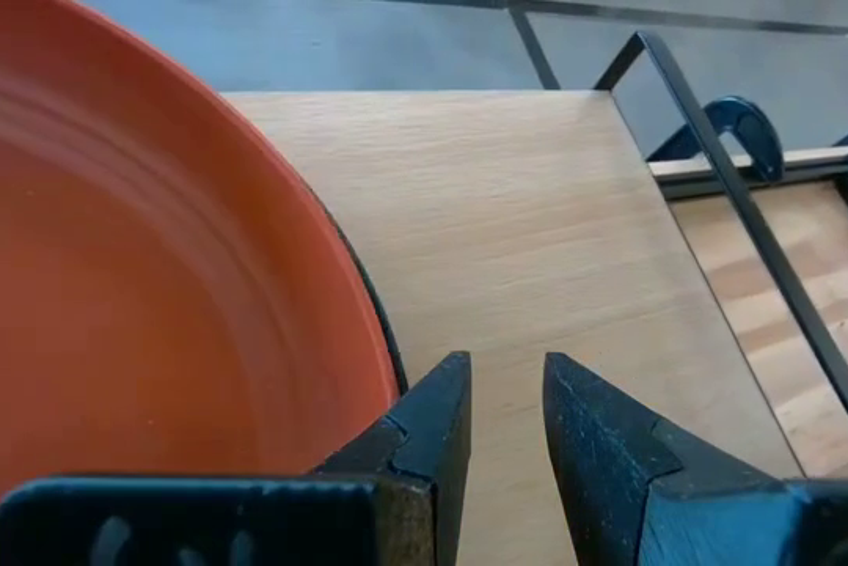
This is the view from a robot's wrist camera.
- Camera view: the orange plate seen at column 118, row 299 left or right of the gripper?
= left
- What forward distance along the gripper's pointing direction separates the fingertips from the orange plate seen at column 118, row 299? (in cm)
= 2.5
